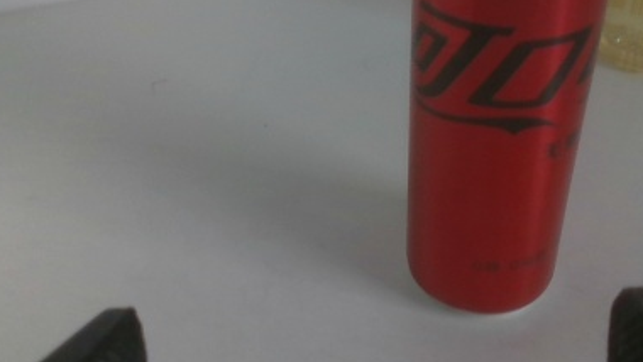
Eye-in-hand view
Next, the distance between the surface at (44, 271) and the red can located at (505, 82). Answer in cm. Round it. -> approximately 20 cm
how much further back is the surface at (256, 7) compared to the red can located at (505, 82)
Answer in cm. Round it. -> approximately 28 cm
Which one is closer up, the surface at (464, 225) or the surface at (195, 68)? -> the surface at (464, 225)
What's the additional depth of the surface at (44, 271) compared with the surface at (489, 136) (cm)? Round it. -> approximately 9 cm
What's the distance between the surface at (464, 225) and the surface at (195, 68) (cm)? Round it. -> approximately 23 cm
